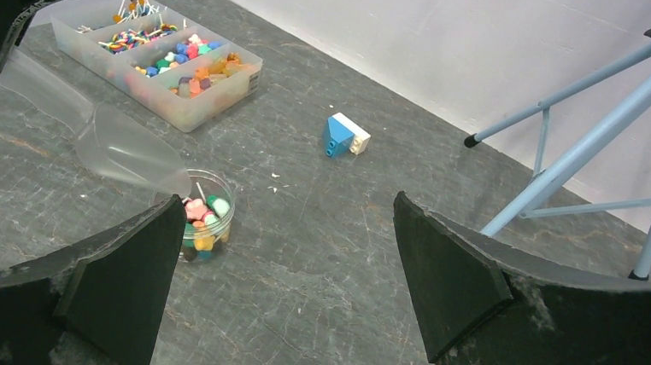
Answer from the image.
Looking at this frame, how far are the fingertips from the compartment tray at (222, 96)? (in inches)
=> Around 16.4 inches
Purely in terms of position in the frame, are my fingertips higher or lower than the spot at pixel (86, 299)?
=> Higher
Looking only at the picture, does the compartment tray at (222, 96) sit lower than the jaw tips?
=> No
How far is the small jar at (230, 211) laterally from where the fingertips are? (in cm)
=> Left by 6.1 centimeters
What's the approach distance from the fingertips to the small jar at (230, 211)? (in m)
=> Around 0.114 meters
